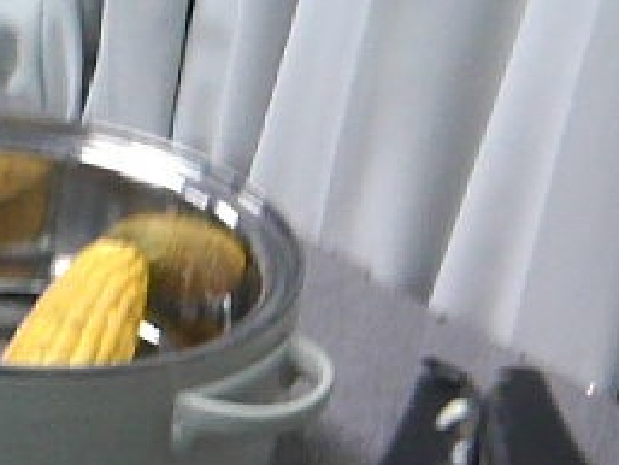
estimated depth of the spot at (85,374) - 17.3 in
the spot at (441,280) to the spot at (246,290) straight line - 12.2 in
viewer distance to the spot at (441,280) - 33.1 in
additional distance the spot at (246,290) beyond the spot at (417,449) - 18.1 in
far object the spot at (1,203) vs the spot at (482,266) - The spot at (482,266)
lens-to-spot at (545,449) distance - 3.7 in
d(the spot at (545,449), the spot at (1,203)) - 21.9 in
